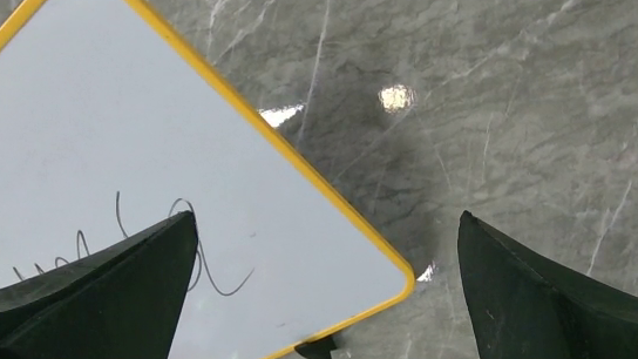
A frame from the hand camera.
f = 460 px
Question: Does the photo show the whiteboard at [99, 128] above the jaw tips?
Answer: Yes.

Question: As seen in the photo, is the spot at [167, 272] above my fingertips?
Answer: No.

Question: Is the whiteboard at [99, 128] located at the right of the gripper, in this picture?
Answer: no

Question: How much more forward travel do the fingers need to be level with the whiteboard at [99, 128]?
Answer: The whiteboard at [99, 128] is 0.09 m ahead.

